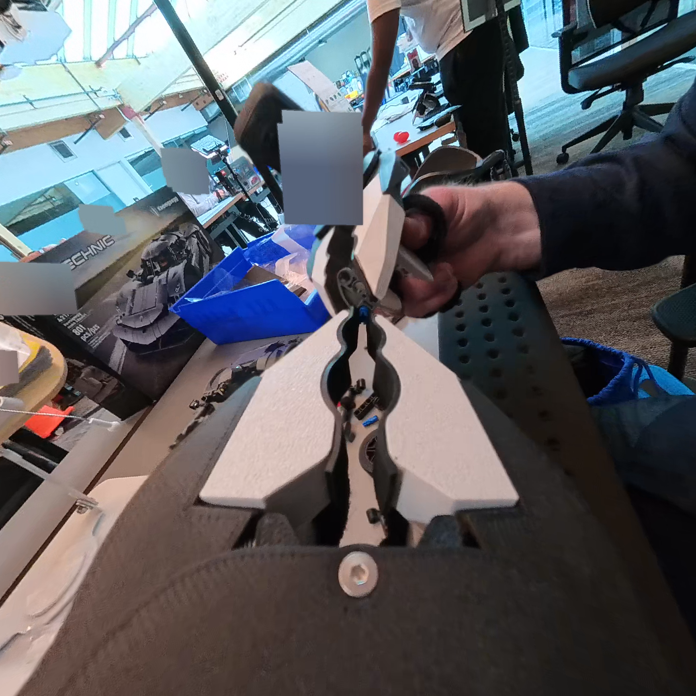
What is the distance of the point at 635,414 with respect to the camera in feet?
1.050

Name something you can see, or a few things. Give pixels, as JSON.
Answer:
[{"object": "small blue pin", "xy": [363, 314]}]

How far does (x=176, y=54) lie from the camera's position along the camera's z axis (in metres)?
4.990

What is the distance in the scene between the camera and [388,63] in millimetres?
1267

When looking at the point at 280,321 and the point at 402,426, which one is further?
the point at 280,321

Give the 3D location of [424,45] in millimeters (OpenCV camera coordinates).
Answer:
(334, -1310, 1398)

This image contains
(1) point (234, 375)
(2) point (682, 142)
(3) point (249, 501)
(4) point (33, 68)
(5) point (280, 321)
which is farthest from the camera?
(4) point (33, 68)

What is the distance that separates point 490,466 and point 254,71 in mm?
6647

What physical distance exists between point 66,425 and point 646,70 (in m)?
4.524

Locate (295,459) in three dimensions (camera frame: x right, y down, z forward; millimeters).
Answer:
(-12, 25, 72)

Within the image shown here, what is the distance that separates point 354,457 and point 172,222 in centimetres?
64.8

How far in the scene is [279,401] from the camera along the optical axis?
0.087 metres

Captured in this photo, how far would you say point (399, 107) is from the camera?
2219mm

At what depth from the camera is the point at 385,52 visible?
1223 millimetres

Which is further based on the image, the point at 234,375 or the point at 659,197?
the point at 234,375

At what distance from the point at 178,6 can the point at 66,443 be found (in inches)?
231.67

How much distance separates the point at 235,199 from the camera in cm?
280.6

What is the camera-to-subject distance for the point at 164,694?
39mm
